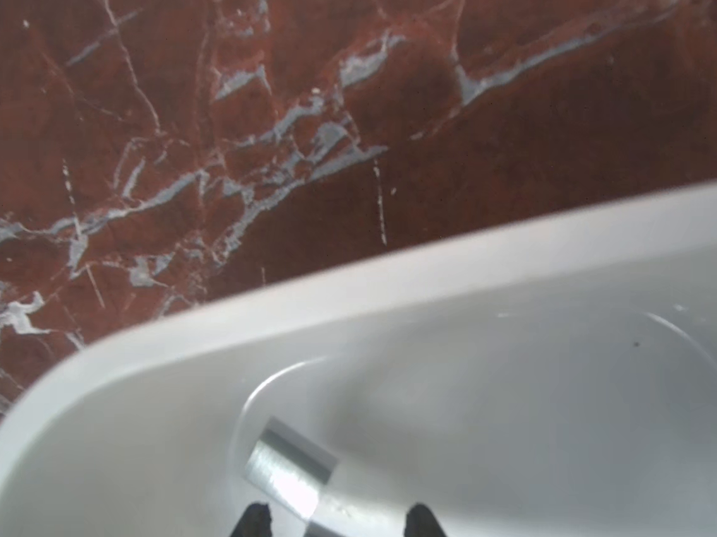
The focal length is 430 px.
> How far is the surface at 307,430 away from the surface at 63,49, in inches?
Measured point to point, the surface at 307,430 and the surface at 63,49 are 5.0 inches apart.
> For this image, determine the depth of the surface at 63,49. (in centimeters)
The surface at 63,49 lies at roughly 12.5 centimeters from the camera.
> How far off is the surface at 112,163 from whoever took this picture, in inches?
The camera sees the surface at 112,163 at a depth of 4.9 inches.
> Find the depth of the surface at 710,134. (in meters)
In camera coordinates, the surface at 710,134 has a depth of 0.104 meters.
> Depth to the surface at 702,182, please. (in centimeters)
The camera is separated from the surface at 702,182 by 10.4 centimeters.
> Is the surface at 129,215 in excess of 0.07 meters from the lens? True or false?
True.
